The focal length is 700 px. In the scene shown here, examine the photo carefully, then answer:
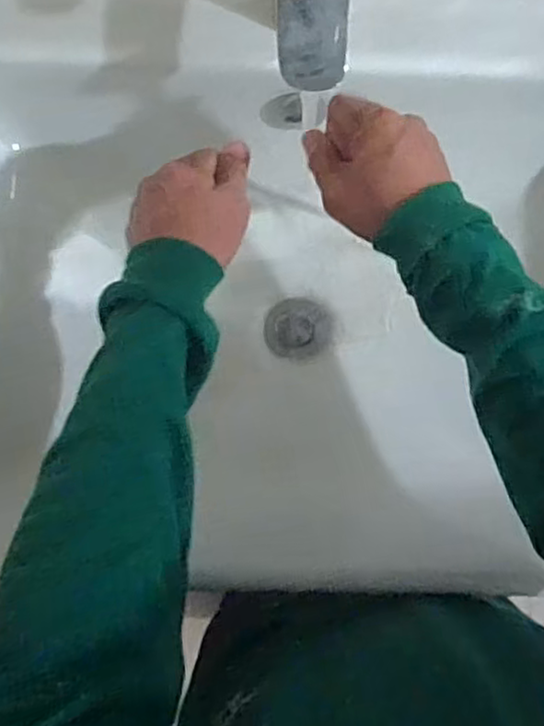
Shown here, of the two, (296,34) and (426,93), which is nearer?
(296,34)

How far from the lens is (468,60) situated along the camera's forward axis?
51.5cm

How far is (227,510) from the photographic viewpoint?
55.9 centimetres

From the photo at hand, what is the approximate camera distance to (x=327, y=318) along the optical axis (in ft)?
1.98

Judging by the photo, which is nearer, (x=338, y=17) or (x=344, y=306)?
(x=338, y=17)

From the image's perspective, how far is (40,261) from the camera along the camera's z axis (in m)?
0.57

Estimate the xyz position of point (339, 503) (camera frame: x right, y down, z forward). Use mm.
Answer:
(54, 105, 566)

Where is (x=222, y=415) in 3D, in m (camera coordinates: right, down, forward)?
(-0.039, 0.038, 0.585)

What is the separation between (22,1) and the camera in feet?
1.64

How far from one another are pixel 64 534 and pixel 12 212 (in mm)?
305

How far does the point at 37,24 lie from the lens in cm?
50.7

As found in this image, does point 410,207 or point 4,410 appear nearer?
point 410,207

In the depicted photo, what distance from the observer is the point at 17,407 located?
552 millimetres

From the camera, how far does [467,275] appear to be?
367 mm

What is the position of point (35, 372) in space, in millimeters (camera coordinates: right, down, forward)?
(-183, 4, 563)

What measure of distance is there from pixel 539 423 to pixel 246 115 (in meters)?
0.33

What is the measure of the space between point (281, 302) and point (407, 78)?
0.21m

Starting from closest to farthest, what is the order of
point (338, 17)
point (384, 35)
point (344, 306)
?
1. point (338, 17)
2. point (384, 35)
3. point (344, 306)

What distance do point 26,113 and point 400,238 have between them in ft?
1.08

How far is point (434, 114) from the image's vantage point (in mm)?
531

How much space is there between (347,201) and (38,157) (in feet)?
0.94

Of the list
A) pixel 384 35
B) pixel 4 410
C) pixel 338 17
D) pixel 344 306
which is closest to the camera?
pixel 338 17

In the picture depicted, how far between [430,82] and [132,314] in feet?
1.00
